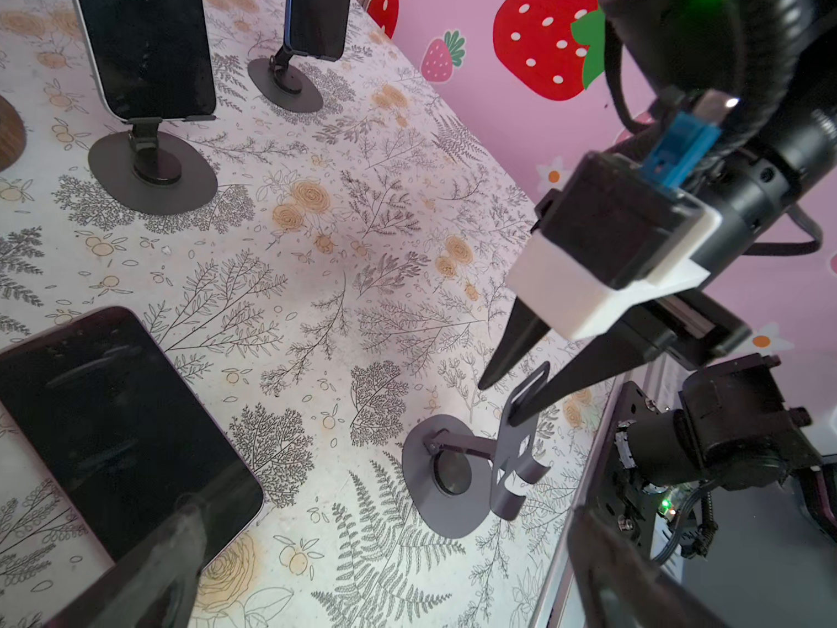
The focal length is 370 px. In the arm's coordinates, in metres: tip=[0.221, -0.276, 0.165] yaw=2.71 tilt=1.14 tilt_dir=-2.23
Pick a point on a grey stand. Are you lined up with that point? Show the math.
Grey stand: pixel (148, 166)
Spot straight below the gripper: (262, 569)
Error right in the image ≈ -0.135 m
Error up in the image ≈ 0.242 m
Image right, in the arm's axes = (cos(yaw), sin(yaw)) = (cos(2.71), sin(2.71)) = (-0.908, 0.418)
Image up, in the arm's axes = (-sin(yaw), cos(yaw)) = (-0.418, -0.908)
Move = error right × image right + error up × image up = -0.135 × (-0.908, 0.418) + 0.242 × (-0.418, -0.908) = (0.021, -0.276) m
Goal = tip + move = (0.221, -0.276) + (0.021, -0.276) = (0.242, -0.552) m
Distance to move = √(0.021² + (-0.276)²) = 0.277 m
Lined up (within 0.02 m)? 0.277 ≥ 0.02, so no
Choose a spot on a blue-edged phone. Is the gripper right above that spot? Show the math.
Blue-edged phone: pixel (324, 8)
Spot straight below the gripper: (262, 569)
Error right in the image ≈ -0.040 m, ignoring height (the point only appears right of the landing spot because of the viewpoint)
Error up in the image ≈ 0.440 m
Image right, in the arm's axes = (cos(yaw), sin(yaw)) = (cos(2.71), sin(2.71)) = (-0.908, 0.418)
Image up, in the arm's axes = (-sin(yaw), cos(yaw)) = (-0.418, -0.908)
Move = error right × image right + error up × image up = -0.040 × (-0.908, 0.418) + 0.440 × (-0.418, -0.908) = (-0.148, -0.416) m
Goal = tip + move = (0.221, -0.276) + (-0.148, -0.416) = (0.073, -0.692) m
Distance to move = √((-0.148)² + (-0.416)²) = 0.442 m
Lined up (within 0.02 m)? 0.442 ≥ 0.02, so no
